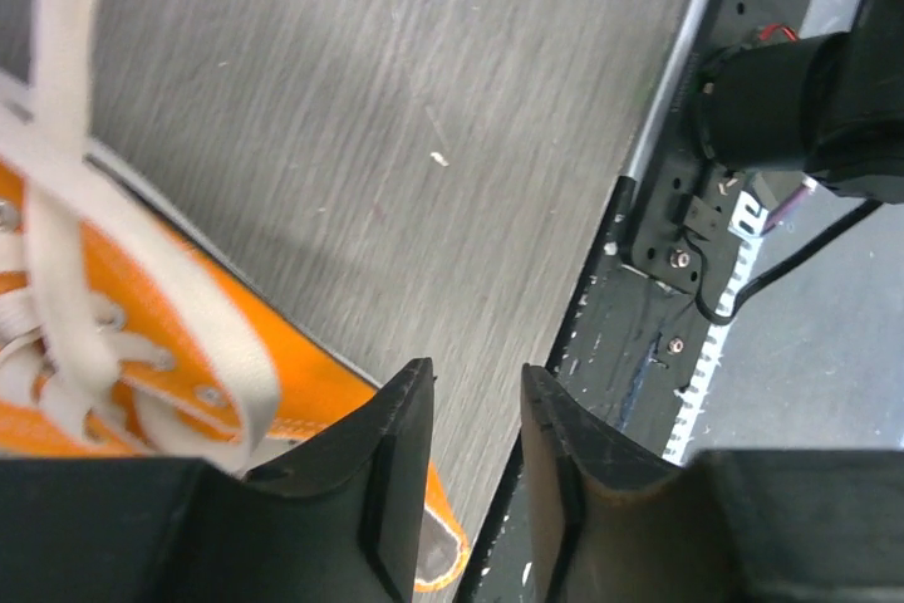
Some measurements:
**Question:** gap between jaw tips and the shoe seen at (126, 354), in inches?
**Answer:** About 3.4 in.

